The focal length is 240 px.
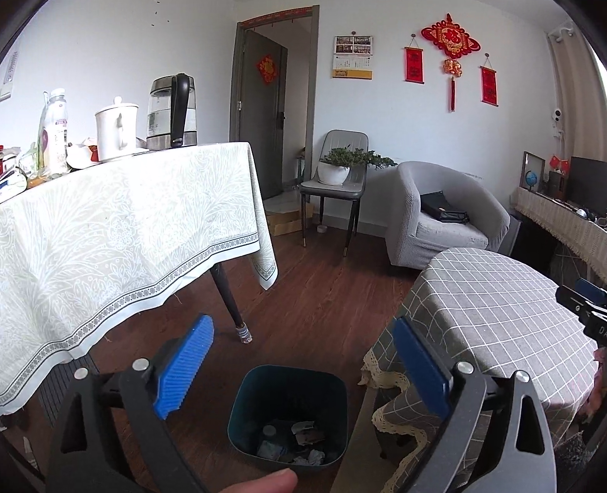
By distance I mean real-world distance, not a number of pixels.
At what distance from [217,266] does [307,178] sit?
4.754 feet

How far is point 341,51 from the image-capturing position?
1.410 metres

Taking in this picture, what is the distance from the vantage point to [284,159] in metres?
2.938

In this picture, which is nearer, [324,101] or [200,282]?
[200,282]

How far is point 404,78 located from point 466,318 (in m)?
1.808

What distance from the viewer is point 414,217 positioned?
3.664 feet

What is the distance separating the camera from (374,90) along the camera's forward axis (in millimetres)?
1472

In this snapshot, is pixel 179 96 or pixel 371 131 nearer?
pixel 179 96

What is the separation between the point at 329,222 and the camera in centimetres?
202.7

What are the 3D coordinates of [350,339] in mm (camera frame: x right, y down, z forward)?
(194, 382, 912)

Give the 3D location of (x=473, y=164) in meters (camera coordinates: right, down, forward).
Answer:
(1.291, -0.629, 1.380)

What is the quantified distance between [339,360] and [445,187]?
138.5 cm

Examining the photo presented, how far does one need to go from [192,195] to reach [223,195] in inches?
3.53

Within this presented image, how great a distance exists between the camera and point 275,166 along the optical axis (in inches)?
112.62

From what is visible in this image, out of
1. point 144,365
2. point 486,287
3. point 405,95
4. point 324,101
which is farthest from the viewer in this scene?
point 324,101

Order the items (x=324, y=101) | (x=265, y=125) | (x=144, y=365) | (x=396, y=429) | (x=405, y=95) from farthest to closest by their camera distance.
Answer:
(x=265, y=125)
(x=324, y=101)
(x=405, y=95)
(x=396, y=429)
(x=144, y=365)

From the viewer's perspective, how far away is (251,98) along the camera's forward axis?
2127 mm

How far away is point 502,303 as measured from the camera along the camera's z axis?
31.0 centimetres

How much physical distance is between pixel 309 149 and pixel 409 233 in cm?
113.6

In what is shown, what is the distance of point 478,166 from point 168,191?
1931 millimetres

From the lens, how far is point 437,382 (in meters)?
0.066

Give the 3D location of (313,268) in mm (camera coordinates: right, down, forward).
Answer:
(59, 129, 1421)

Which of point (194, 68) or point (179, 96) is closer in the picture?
point (179, 96)
